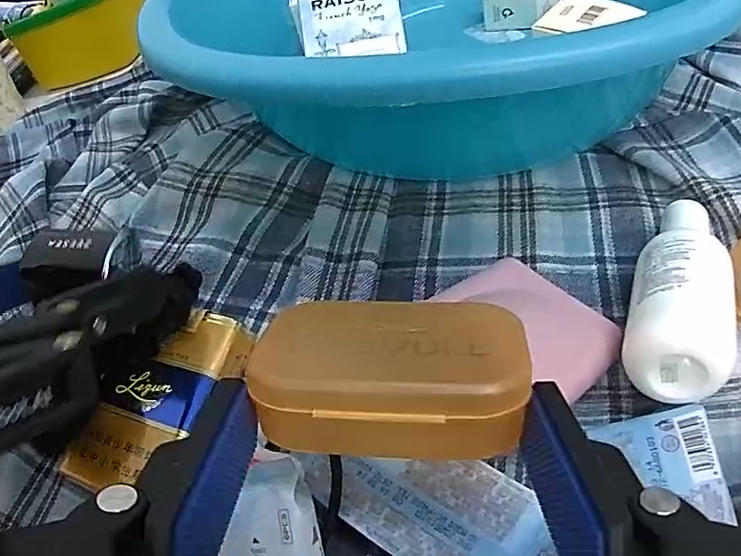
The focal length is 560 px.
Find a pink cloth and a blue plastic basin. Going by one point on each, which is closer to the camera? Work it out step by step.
Pink cloth: pixel (556, 318), depth ≈ 18.1 cm
Blue plastic basin: pixel (474, 113), depth ≈ 20.6 cm
Comparison: 18.1 < 20.6
Answer: pink cloth
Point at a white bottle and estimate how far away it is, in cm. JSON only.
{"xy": [678, 312], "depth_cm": 15.3}
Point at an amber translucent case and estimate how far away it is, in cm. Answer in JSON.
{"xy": [389, 366], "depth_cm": 11.2}
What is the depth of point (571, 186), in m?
0.257
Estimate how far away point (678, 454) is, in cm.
14.4
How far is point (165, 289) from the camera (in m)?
0.198
